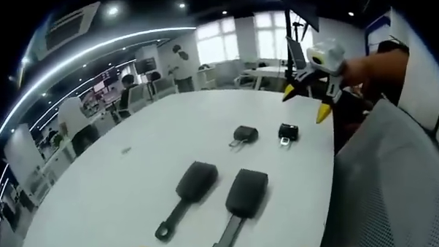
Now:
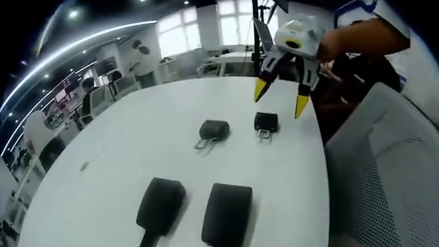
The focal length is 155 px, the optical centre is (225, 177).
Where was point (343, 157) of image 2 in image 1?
[348, 164]
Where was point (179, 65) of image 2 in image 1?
[216, 74]
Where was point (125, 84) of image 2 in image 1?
[164, 86]
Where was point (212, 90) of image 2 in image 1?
[247, 102]
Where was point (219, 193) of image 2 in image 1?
[243, 175]
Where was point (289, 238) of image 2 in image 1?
[293, 217]
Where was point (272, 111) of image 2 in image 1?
[294, 123]
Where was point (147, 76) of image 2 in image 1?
[185, 81]
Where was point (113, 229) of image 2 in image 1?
[152, 196]
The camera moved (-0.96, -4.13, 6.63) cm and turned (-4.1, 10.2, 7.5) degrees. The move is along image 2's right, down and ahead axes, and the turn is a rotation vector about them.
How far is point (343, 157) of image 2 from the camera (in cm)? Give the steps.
In image 1: (348, 164)
Lens distortion: too large to triangulate
Depth ≈ 21.3 cm
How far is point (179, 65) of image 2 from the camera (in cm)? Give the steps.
In image 1: (216, 74)
Lens distortion: too large to triangulate
Depth ≈ 218.3 cm
